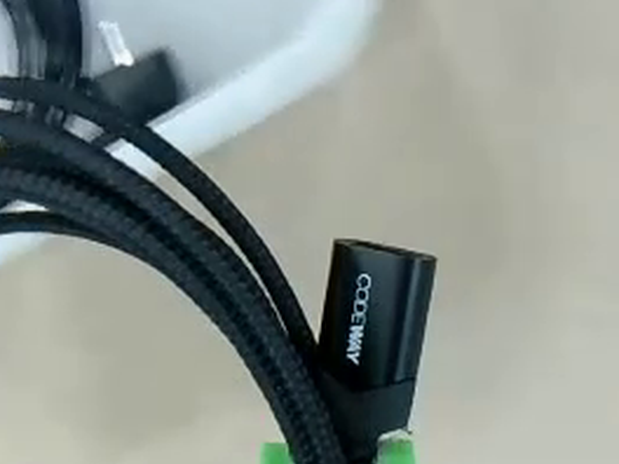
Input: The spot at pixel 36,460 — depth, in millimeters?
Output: 393
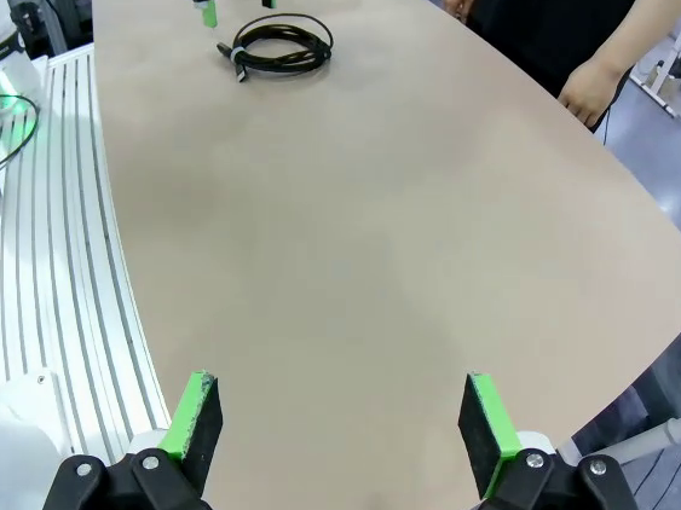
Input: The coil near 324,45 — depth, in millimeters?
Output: 551
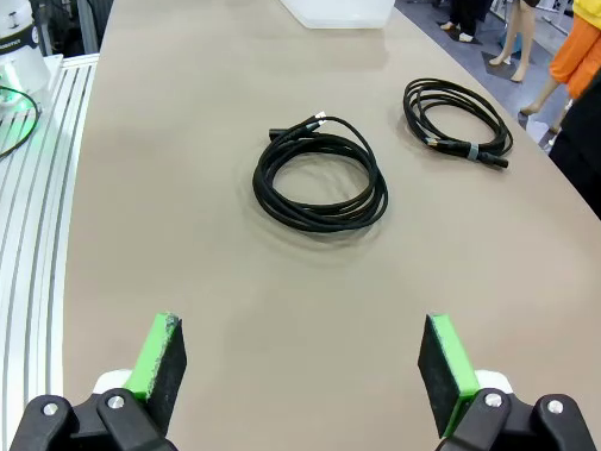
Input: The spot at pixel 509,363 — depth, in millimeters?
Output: 321
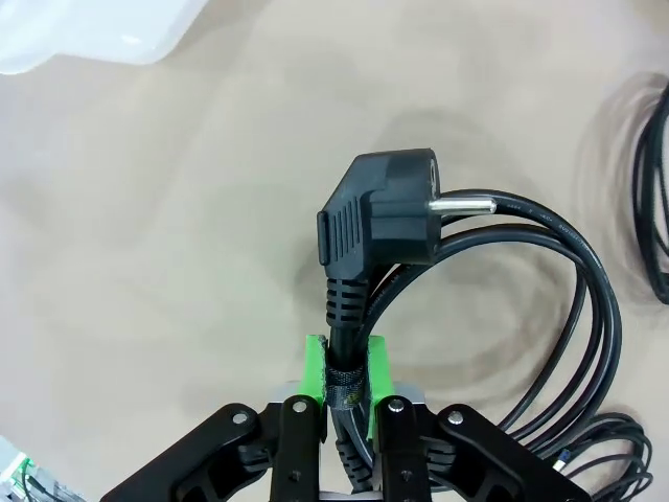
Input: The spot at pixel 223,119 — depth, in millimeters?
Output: 167
